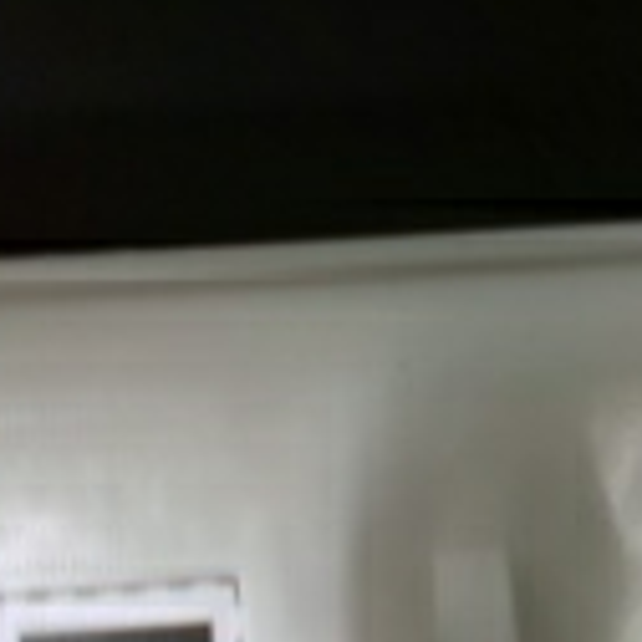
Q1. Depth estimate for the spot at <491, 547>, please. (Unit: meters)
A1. Estimated at 0.077 meters.

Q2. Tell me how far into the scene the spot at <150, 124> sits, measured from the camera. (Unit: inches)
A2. About 3.6 inches.

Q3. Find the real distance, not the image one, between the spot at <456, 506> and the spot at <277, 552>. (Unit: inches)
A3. I get 0.7 inches.

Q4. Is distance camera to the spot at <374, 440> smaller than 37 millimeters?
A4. No

